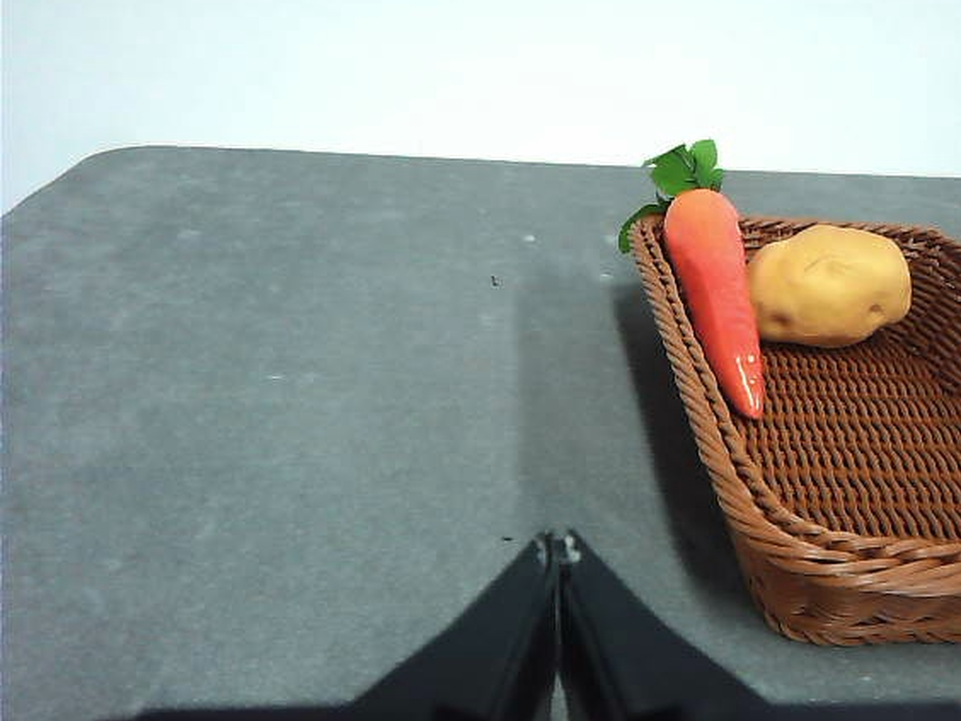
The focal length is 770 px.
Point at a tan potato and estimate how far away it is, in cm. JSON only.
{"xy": [827, 287], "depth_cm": 39.5}
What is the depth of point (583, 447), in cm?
35.2
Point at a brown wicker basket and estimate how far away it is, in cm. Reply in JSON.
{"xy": [903, 496], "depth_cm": 32.8}
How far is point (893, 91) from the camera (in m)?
0.729
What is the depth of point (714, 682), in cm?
8.2
